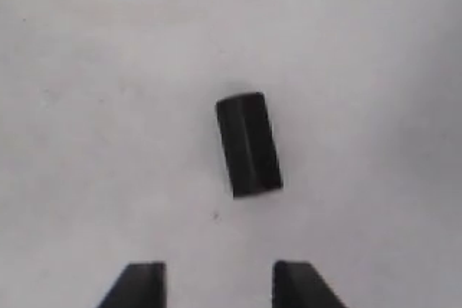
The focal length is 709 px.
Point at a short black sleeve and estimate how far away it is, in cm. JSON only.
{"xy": [250, 142], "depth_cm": 23.7}
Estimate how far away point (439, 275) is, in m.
0.249
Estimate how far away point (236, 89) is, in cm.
24.7
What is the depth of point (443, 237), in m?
0.250
